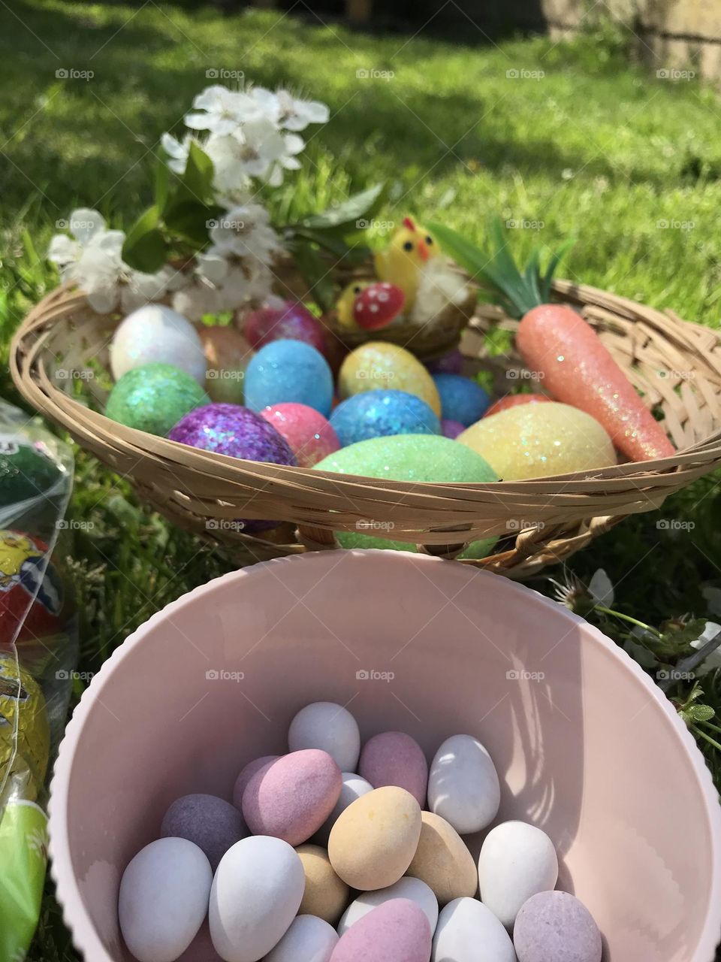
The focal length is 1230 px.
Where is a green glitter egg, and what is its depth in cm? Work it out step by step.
Pixel: (408, 469)
Edge pixels: (315, 469), (496, 478)
Span in the image = √((496 - 315)² + (478 - 469)²) = 181 px
Physical span ≈ 5.3 cm
Distance = focal length · physical span / span in the image = 1230 · 5.3 / 181 = 36.0 cm
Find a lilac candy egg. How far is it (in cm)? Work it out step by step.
Pixel: (292, 796)
Edge pixels: (250, 828), (335, 762)
Span in the image = √((335 - 250)² + (828 - 762)²) = 108 px
Physical span ≈ 2.8 cm
Distance = focal length · physical span / span in the image = 1230 · 2.8 / 108 = 31.9 cm
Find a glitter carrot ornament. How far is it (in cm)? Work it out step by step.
Pixel: (565, 349)
Edge pixels: (438, 225), (659, 456)
Span in the image = √((659 - 438)² + (456 - 225)²) = 320 px
Physical span ≈ 11.2 cm
Distance = focal length · physical span / span in the image = 1230 · 11.2 / 320 = 43.0 cm
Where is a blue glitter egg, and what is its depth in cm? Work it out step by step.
Pixel: (381, 416)
Edge pixels: (330, 419), (435, 414)
Span in the image = √((435 - 330)² + (419 - 414)²) = 105 px
Physical span ≈ 3.4 cm
Distance = focal length · physical span / span in the image = 1230 · 3.4 / 105 = 39.8 cm
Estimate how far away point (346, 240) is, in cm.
47.7
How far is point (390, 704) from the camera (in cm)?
35.6
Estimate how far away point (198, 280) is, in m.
0.447
